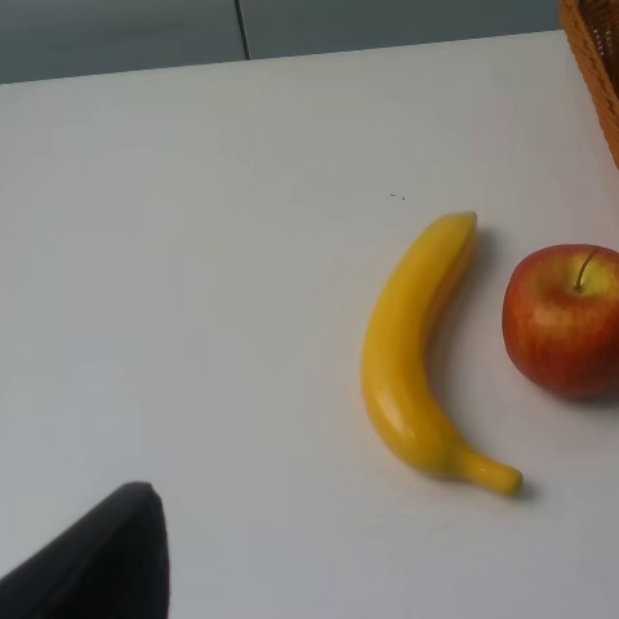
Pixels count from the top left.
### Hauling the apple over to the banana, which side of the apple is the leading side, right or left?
left

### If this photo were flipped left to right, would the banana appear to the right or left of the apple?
right

